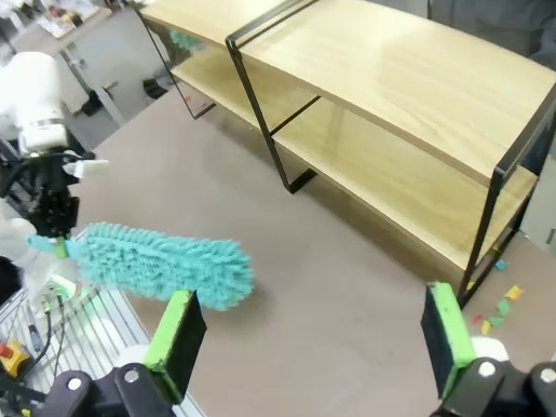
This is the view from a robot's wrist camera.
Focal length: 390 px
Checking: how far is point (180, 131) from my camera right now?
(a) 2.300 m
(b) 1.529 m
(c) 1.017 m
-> c
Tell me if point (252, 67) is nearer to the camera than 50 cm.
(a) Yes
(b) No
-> b
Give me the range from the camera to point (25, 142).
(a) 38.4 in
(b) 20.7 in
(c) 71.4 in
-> b
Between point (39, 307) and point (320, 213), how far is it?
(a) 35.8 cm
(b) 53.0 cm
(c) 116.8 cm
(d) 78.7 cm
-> d
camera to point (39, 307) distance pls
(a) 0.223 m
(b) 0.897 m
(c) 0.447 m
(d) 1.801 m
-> b
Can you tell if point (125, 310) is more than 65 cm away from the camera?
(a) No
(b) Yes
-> b
